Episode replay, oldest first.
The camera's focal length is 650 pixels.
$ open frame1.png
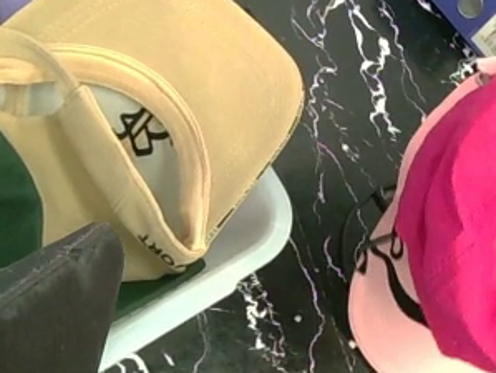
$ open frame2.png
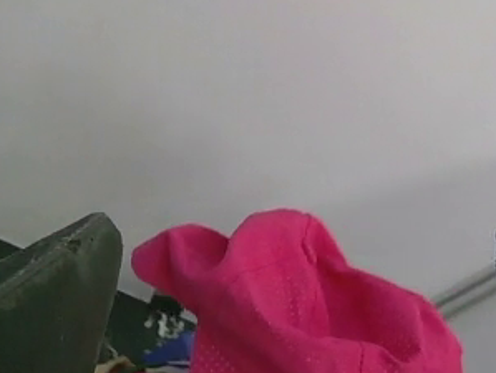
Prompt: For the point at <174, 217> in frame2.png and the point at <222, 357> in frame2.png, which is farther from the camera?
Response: The point at <174, 217> in frame2.png.

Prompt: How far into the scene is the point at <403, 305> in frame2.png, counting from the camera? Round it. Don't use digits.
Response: Thirty-seven centimetres.

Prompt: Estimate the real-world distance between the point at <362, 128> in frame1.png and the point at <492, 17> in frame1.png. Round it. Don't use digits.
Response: Nineteen centimetres.

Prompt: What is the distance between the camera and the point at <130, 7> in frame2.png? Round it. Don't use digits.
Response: Fifty-five centimetres.

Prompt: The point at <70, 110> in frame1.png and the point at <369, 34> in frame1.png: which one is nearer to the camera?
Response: The point at <70, 110> in frame1.png.

